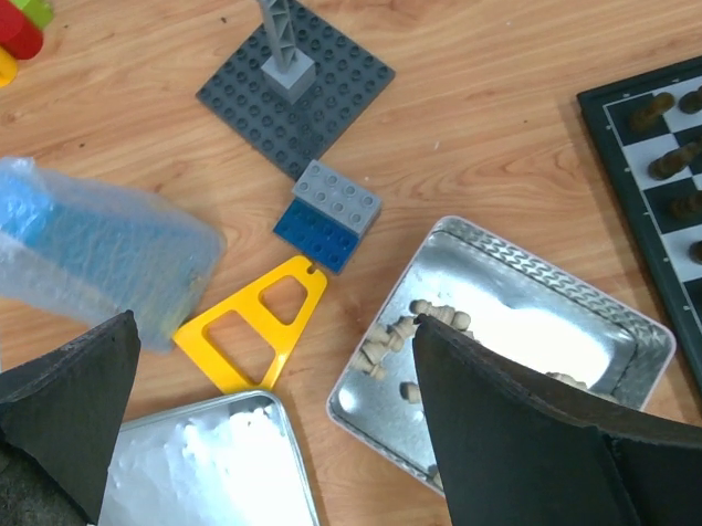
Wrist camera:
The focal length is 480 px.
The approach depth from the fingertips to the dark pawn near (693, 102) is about 9.2 inches.
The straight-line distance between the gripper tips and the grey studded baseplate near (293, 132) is 11.8 inches.
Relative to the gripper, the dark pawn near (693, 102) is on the right.
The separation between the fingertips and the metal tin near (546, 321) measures 11.5 inches.
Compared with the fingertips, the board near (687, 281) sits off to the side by 11.3 inches to the right.
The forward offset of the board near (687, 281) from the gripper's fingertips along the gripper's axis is 4.9 inches.
